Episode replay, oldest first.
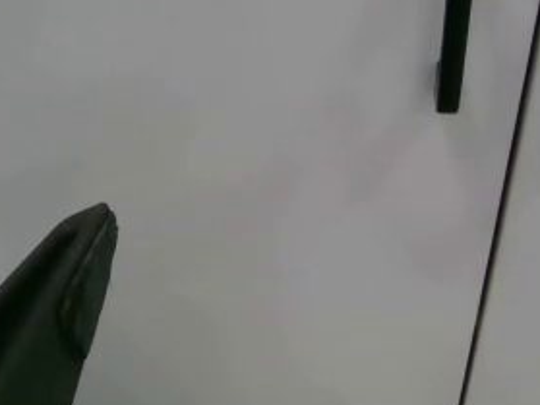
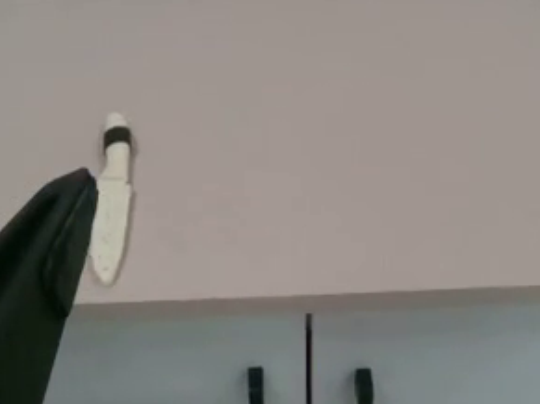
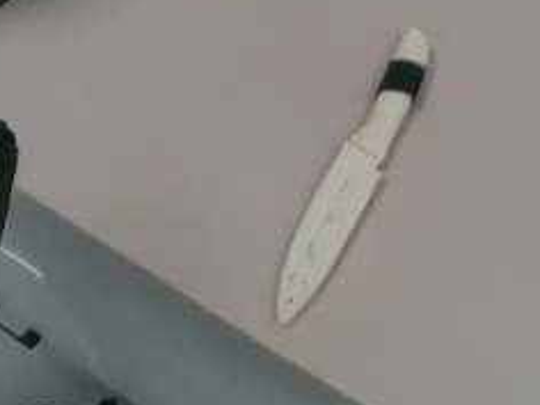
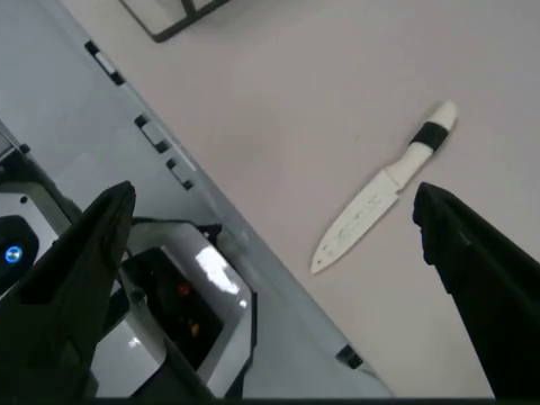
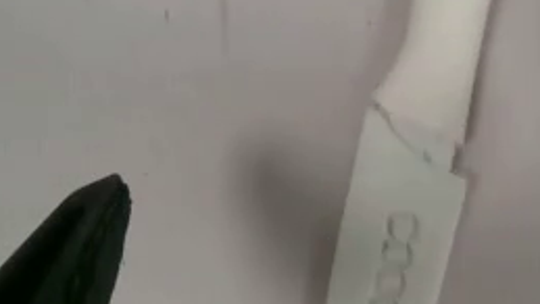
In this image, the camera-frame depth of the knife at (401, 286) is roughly 165 millimetres.
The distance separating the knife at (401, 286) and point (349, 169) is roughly 32 millimetres.
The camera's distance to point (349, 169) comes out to 171 millimetres.
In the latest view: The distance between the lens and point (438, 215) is 163 millimetres.
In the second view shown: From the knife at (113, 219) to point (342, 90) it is 254 millimetres.
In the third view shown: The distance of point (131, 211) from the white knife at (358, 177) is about 125 millimetres.
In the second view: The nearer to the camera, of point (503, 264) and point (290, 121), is point (503, 264).
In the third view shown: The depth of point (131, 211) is 411 millimetres.
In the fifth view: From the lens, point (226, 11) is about 175 millimetres away.
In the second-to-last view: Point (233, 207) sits 338 millimetres from the camera.
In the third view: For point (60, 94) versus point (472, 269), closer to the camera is point (472, 269).
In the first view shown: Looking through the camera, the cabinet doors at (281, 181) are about 355 millimetres away.
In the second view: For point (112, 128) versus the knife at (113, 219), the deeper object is point (112, 128).
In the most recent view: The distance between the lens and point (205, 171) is 177 millimetres.
